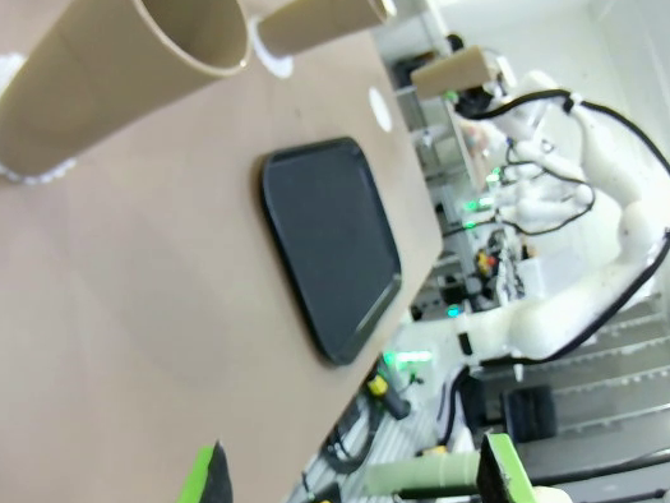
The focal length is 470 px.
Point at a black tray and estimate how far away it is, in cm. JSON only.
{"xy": [324, 212], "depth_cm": 60.3}
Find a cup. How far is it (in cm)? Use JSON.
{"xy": [132, 47], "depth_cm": 16.3}
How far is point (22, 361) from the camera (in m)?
0.234
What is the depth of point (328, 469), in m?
0.759
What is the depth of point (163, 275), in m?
0.349
